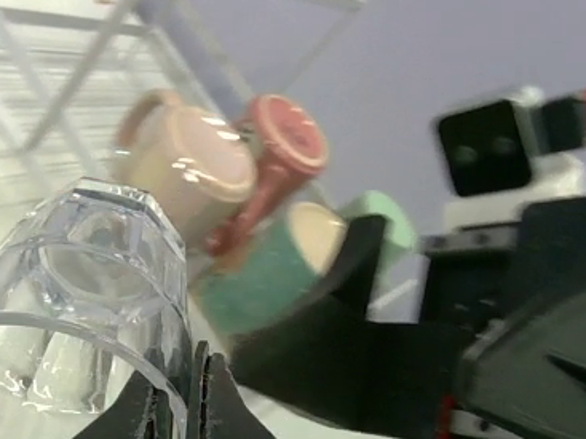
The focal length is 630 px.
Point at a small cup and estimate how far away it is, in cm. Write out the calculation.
Position in the image: (256, 283)
Edge pixels: (206, 320), (341, 220)
Size in pixels = √((341 − 206)² + (320 − 220)²) = 168 px
Actual size ≈ 11.8 cm
Distance from the camera = focal length × actual size / size in pixels = 630 × 11.8 / 168 = 44.2 cm
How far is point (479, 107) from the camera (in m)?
0.268
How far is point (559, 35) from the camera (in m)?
0.611
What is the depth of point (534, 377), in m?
0.165
